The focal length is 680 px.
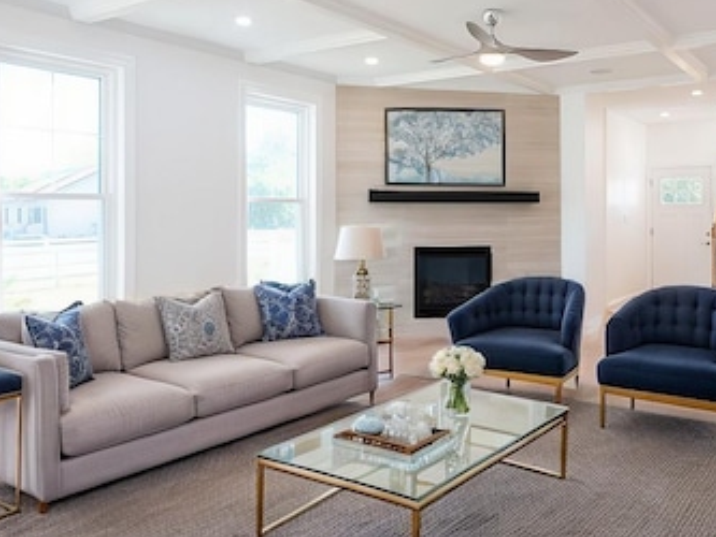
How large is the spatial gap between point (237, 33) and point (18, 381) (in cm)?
304

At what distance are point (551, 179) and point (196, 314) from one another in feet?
13.7

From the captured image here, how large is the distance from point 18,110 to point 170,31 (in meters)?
1.22

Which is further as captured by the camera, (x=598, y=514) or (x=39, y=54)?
(x=39, y=54)

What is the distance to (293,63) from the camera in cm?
625

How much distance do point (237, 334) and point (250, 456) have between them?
42.3 inches

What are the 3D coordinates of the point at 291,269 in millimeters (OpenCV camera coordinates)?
(-598, -9, 6717)

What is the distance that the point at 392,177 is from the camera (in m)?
7.09

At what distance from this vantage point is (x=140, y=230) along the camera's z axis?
5350 mm

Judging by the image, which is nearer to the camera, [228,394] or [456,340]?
[228,394]

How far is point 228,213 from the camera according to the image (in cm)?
593

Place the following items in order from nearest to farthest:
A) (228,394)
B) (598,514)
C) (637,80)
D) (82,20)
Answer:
(598,514) → (228,394) → (82,20) → (637,80)

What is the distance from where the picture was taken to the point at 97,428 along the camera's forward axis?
354cm

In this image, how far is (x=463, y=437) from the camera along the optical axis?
3.08 metres

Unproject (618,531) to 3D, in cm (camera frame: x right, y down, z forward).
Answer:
(111, 112, 286)

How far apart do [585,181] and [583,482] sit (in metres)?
4.29

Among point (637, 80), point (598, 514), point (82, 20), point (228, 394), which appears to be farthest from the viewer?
point (637, 80)

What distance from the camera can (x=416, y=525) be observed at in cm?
242

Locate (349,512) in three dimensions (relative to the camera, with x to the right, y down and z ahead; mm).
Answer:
(-15, 1089, 3226)

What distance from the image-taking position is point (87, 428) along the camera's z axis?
3.50 meters

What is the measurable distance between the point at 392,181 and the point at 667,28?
3255mm

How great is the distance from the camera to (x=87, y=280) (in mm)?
5260

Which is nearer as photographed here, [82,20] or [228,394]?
[228,394]
